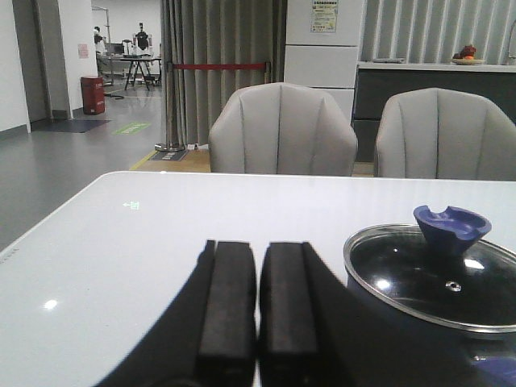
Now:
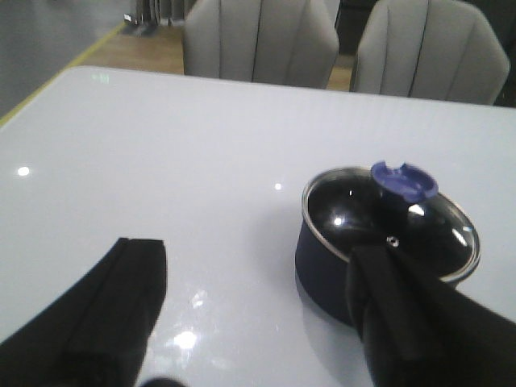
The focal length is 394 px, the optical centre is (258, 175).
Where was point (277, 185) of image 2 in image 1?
hidden
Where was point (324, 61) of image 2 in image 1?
[345, 156]
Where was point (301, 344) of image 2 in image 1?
out of view
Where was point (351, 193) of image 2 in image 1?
[396, 250]
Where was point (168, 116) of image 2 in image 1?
[198, 205]
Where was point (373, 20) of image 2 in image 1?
[387, 116]
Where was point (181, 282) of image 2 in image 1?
hidden
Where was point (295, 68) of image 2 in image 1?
[317, 165]
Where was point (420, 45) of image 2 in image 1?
[437, 135]
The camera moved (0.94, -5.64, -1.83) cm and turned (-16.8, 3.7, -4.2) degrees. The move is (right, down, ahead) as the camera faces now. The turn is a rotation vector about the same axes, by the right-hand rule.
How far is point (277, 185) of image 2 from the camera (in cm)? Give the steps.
Same point in image 1: hidden, so can't triangulate
Estimated depth ≈ 57.4 cm
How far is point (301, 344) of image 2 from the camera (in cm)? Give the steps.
Same point in image 1: out of view, so can't triangulate
Estimated depth ≈ 37.0 cm
